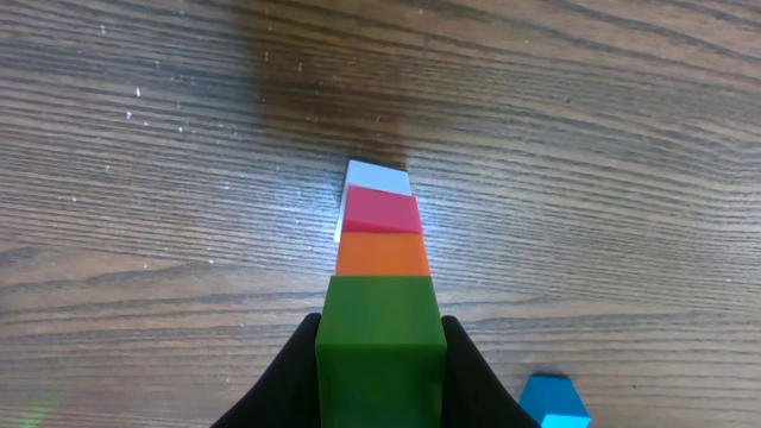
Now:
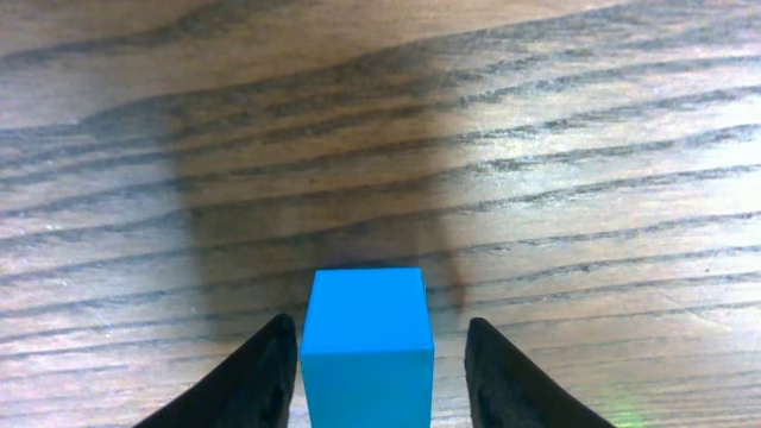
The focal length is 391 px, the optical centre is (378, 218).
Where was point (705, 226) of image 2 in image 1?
[685, 377]
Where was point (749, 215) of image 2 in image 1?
[702, 376]
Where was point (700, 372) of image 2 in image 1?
out of view
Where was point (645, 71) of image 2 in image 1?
[674, 328]
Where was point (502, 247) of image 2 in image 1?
[606, 375]
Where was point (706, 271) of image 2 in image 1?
[683, 393]
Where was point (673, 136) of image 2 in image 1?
[679, 347]
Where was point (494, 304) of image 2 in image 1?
[594, 395]
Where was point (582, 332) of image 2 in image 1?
[626, 410]
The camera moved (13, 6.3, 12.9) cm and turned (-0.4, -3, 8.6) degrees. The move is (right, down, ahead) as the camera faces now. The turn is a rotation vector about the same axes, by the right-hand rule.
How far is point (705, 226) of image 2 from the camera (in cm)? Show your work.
Match in image 1: (685, 377)
Lens distortion: small
Corrected for the turn = (685, 377) rotated by (0.4, 3, -8.6) degrees = (740, 330)
Disparity in y = 330 − 226 = 104 px
Pixels from centre = 330 − 218 = 112 px
Depth = (focal length × move down − pixels from centre × move ahead) / disparity = (391 × 6.3 − 112 × 12.9) / 104 = (2463.3 − 1444.8) / 104 = 1018.5 / 104 = 9.8 cm
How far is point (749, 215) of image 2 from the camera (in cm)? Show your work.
Match in image 1: (702, 376)
Lens distortion: small
Corrected for the turn = (702, 376) rotated by (0.4, 3, -8.6) degrees = (758, 326)
Disparity in y = 326 − 215 = 111 px
Pixels from centre = 326 − 218 = 108 px
Depth = (focal length × move down − pixels from centre × move ahead) / disparity = (391 × 6.3 − 108 × 12.9) / 111 = (2463.3 − 1393.2) / 111 = 1070.1 / 111 = 9.6 cm
